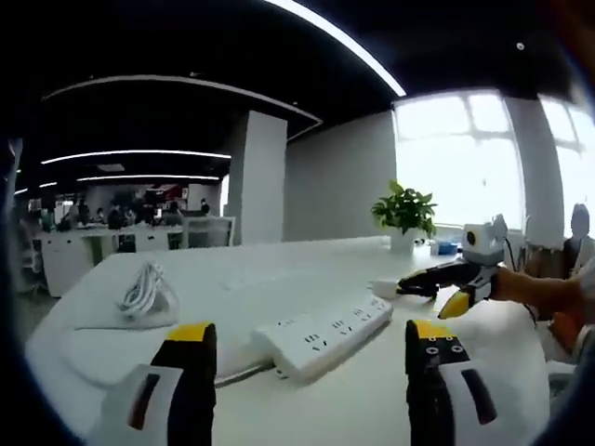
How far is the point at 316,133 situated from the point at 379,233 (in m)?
2.102

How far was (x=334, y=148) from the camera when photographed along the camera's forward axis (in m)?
2.966

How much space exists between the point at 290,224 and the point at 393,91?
9.408ft

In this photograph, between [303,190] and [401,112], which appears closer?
[401,112]

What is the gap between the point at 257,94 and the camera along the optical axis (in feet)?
7.120

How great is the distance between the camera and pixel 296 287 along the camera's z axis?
43.3 cm

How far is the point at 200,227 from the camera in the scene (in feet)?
4.474

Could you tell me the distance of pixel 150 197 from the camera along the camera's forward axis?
3612 millimetres

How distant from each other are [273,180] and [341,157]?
1127 mm

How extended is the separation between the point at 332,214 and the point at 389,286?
2720mm

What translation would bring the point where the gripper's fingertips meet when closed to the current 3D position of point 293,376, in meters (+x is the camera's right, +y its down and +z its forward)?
(-0.010, 0.086, 0.030)

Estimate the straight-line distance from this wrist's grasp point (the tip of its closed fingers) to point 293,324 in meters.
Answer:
0.110

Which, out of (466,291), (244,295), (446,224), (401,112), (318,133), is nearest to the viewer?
(466,291)

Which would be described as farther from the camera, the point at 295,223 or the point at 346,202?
the point at 295,223

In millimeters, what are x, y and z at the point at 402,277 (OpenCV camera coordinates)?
(277, 124, 520)

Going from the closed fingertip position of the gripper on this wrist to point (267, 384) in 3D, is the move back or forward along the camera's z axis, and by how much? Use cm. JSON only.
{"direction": "forward", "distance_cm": 2.8}

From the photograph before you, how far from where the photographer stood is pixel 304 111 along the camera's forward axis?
268.3 centimetres

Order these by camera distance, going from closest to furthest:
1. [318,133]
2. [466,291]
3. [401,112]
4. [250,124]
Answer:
1. [466,291]
2. [401,112]
3. [250,124]
4. [318,133]

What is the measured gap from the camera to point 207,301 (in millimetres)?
322

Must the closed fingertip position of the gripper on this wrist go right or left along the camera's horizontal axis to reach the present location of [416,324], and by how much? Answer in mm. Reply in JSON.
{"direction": "right", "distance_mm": 69}

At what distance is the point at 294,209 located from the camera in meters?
3.663

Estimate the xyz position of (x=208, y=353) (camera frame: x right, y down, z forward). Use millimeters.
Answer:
(-47, 57, 74)

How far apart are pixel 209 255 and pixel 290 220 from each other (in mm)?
3033

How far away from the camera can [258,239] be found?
9.556ft

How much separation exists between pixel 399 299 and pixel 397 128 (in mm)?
2727

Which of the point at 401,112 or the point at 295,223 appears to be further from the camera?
the point at 295,223

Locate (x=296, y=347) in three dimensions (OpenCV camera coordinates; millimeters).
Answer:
(-11, 116, 180)
